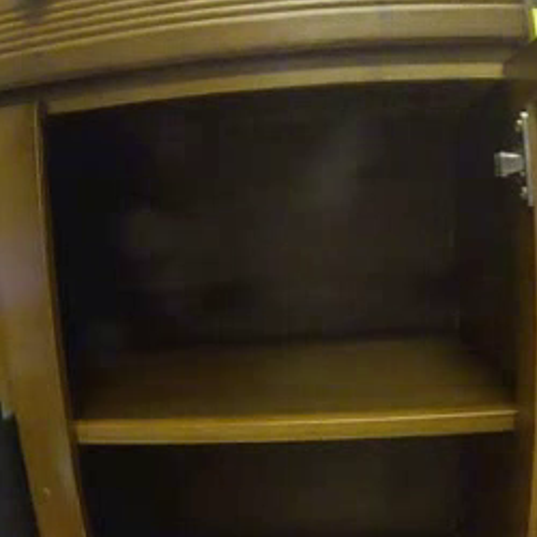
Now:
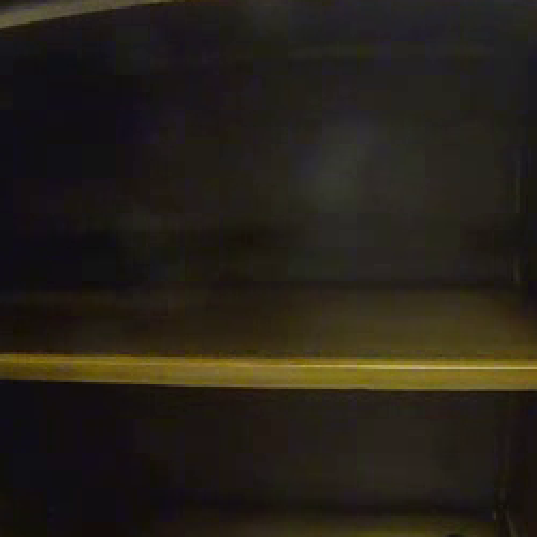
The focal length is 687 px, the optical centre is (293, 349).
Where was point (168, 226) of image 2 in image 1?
[135, 285]
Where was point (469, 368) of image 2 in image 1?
[398, 417]
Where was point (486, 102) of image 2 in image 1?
[423, 158]
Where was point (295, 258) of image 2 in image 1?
[253, 312]
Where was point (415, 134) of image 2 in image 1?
[359, 192]
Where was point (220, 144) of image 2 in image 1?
[179, 208]
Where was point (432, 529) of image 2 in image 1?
out of view
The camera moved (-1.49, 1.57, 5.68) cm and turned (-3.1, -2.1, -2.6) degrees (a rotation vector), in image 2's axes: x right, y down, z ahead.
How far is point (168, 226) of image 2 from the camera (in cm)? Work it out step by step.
Match in image 1: (135, 285)
Lens distortion: too large to triangulate
Estimated depth ≈ 68.6 cm
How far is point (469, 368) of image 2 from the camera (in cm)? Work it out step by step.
Match in image 1: (398, 417)
Lens distortion: too large to triangulate
Estimated depth ≈ 34.1 cm
